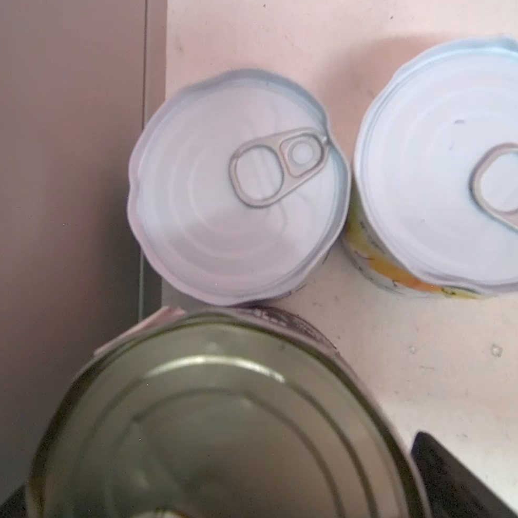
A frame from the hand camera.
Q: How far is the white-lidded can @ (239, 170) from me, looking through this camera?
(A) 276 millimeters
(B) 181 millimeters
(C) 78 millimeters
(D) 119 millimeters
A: (D)
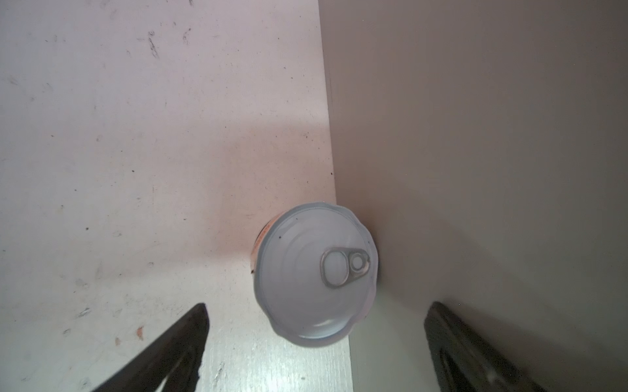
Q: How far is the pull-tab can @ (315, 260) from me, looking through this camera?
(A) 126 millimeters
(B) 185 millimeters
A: (A)
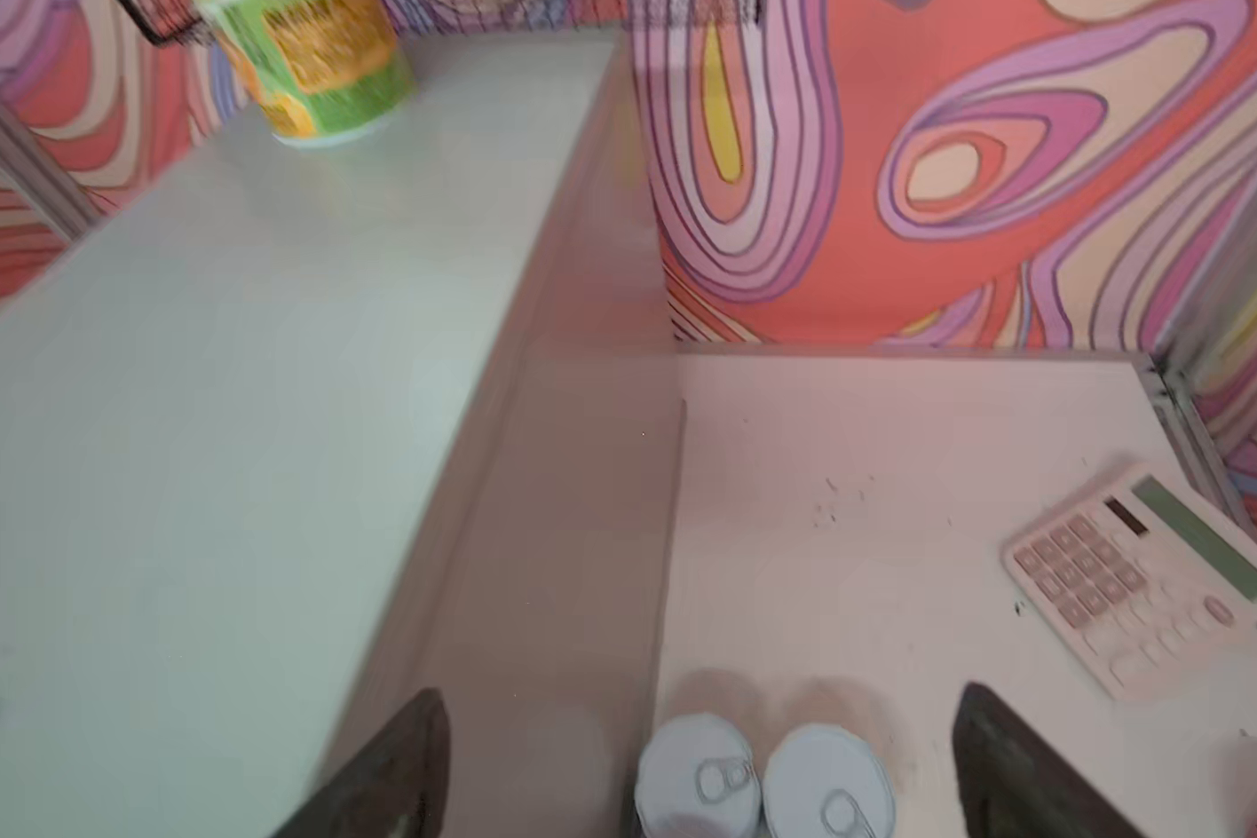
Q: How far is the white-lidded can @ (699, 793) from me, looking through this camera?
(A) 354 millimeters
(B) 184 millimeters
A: (A)
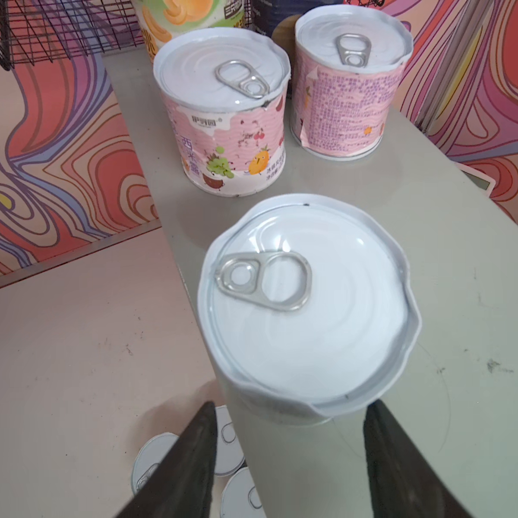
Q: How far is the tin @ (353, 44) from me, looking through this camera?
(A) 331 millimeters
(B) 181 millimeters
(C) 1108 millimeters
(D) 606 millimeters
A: (B)
